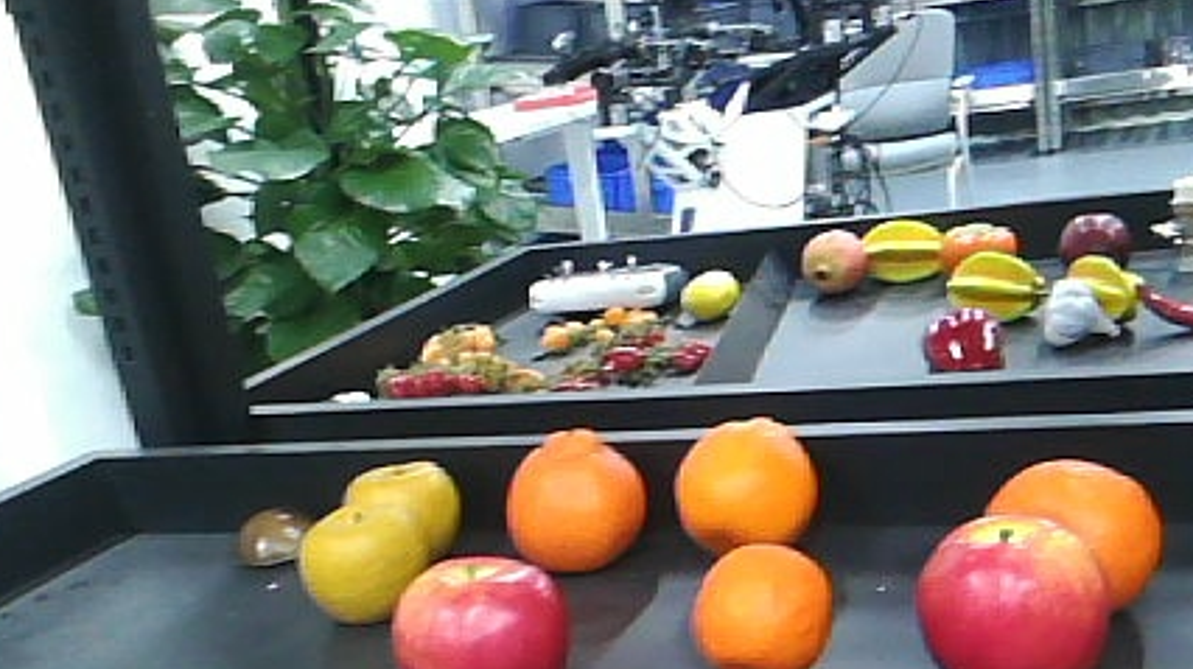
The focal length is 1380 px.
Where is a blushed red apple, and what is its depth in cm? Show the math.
Pixel: (480, 631)
Edge pixels: (393, 639), (569, 639)
Apparent size = 569 - 393 = 176 px
True size ≈ 9.4 cm
Distance from the camera = focal length × true size / apparent size = 1380 × 9.4 / 176 = 73.7 cm
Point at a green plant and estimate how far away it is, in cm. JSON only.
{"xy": [357, 186], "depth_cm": 247.8}
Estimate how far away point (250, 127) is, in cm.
264.6
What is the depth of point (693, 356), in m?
1.43
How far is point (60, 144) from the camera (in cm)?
110.8
